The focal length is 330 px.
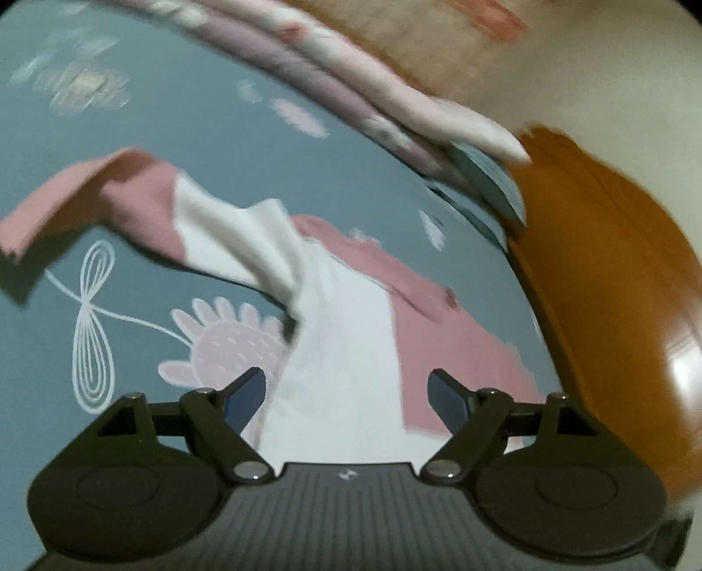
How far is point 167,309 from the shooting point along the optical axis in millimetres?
240

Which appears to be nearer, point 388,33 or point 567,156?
point 567,156

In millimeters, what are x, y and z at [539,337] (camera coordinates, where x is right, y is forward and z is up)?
(588, 877, -127)

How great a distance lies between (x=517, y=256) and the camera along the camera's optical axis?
113.3 centimetres

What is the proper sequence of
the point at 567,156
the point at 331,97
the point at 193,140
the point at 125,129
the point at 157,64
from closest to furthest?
the point at 125,129, the point at 193,140, the point at 157,64, the point at 331,97, the point at 567,156

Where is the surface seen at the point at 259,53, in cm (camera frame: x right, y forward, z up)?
(-24.9, 70.7, 68.0)

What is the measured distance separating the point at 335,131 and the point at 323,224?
0.46m

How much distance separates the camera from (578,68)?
1325 millimetres

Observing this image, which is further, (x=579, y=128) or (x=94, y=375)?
(x=579, y=128)

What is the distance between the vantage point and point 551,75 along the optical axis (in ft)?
4.99

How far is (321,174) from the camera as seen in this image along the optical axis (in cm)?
55.7

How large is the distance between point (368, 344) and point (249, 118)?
0.46m

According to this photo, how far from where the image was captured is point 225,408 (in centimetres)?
9.8

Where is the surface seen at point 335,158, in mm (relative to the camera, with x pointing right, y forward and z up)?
(-26, 648, 290)

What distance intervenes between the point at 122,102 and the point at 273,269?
0.35m

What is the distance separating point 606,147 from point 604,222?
1.859ft

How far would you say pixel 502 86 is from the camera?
192.7cm

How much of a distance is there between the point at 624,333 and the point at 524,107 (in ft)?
5.58

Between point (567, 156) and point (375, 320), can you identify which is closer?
point (375, 320)

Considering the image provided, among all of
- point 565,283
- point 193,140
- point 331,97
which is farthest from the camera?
point 565,283

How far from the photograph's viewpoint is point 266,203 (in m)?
0.38

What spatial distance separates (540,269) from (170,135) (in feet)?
3.82

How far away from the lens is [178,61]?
1.634 feet
